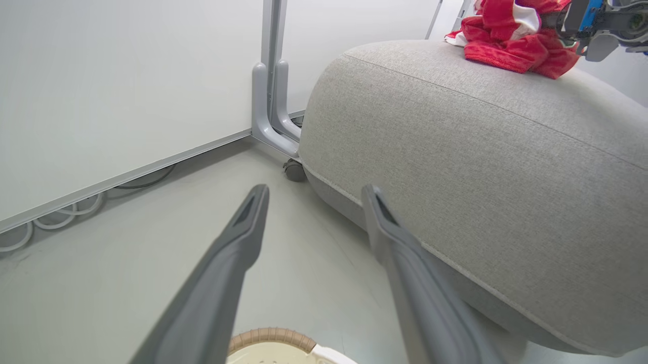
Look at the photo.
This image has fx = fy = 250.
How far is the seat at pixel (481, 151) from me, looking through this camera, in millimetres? It's roughly 284 millimetres from the lens.
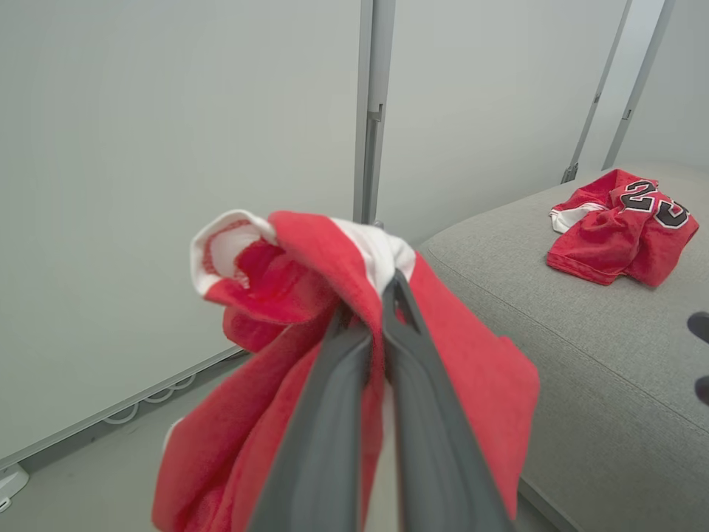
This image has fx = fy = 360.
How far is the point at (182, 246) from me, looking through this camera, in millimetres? It's roughly 570 millimetres from the lens.
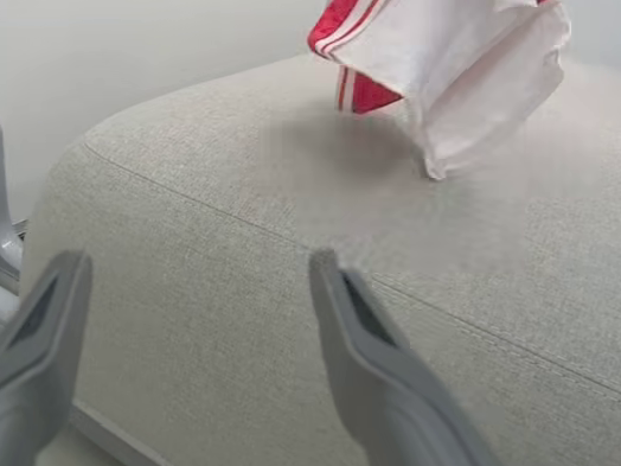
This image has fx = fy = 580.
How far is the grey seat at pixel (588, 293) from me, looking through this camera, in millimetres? It's roughly 351 millimetres from the lens.
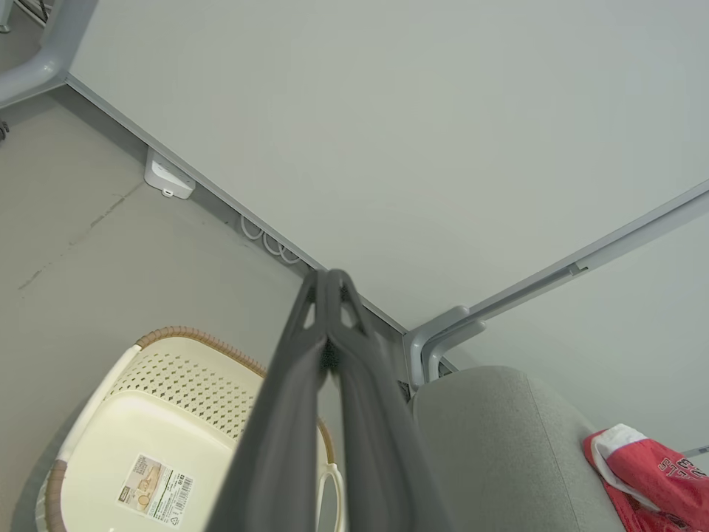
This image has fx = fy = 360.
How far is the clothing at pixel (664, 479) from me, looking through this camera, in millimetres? It's roughly 500 millimetres from the lens.
